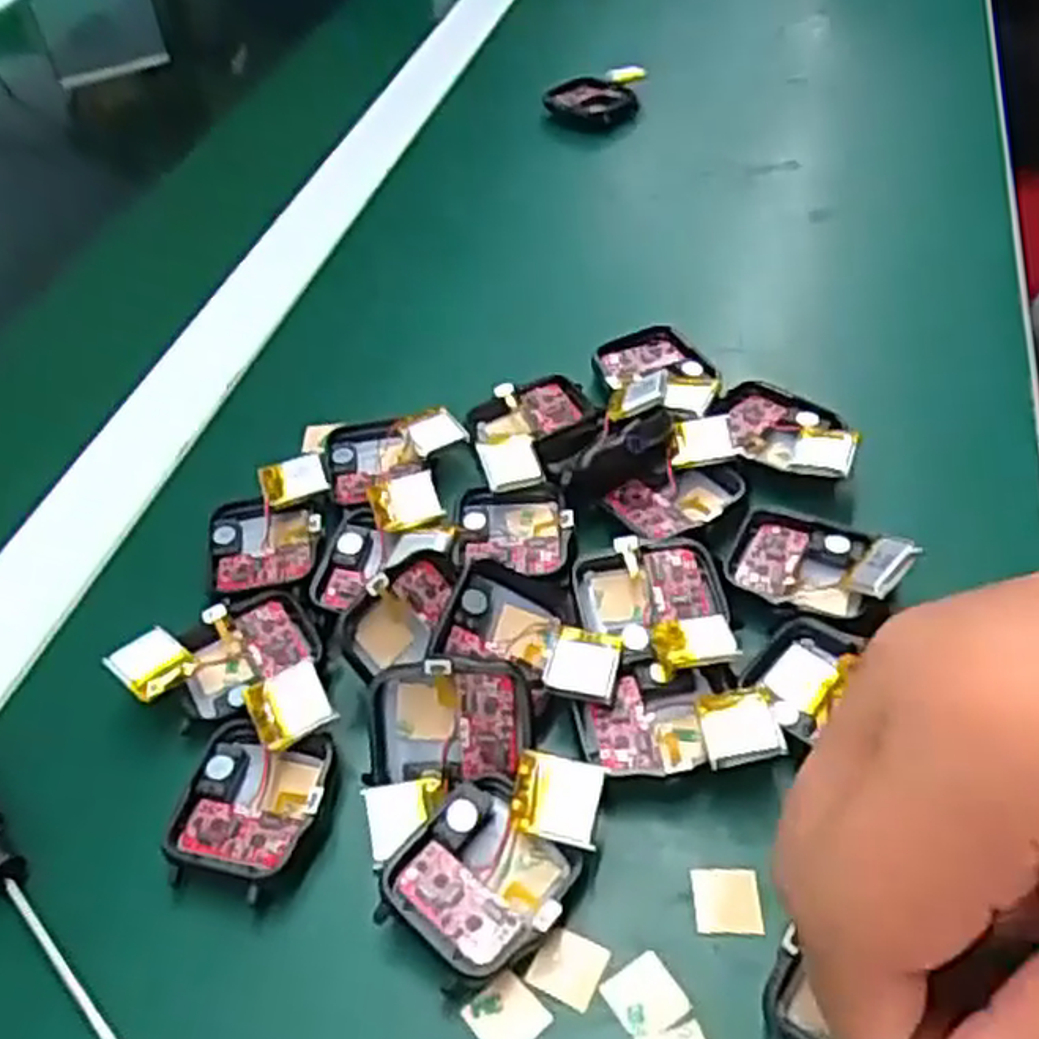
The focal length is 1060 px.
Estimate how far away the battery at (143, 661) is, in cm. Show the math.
Edge pixels: (122, 686), (181, 643)
Actual span ~ 2.1 cm
Span in pixels = sqrt((181 - 122)**2 + (686 - 643)**2) = 73 px
Depth = focal length * actual span / span in pixels = 1060 * 2.1 / 73 = 30.5 cm
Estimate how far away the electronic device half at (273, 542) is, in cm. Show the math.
Edge pixels: (208, 541), (324, 541)
Actual span ~ 3.8 cm
Span in pixels = 324 - 208 = 116 px
Depth = focal length * actual span / span in pixels = 1060 * 3.8 / 116 = 34.7 cm
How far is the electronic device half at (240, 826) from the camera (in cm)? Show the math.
Edge pixels: (308, 736), (259, 907)
Actual span ~ 4.7 cm
Span in pixels = sqrt((308 - 259)**2 + (907 - 736)**2) = 178 px
Depth = focal length * actual span / span in pixels = 1060 * 4.7 / 178 = 28.0 cm
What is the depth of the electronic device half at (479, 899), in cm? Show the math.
Edge pixels: (578, 852), (455, 990)
Actual span ~ 4.5 cm
Span in pixels = sqrt((578 - 455)**2 + (990 - 852)**2) = 185 px
Depth = focal length * actual span / span in pixels = 1060 * 4.5 / 185 = 25.8 cm
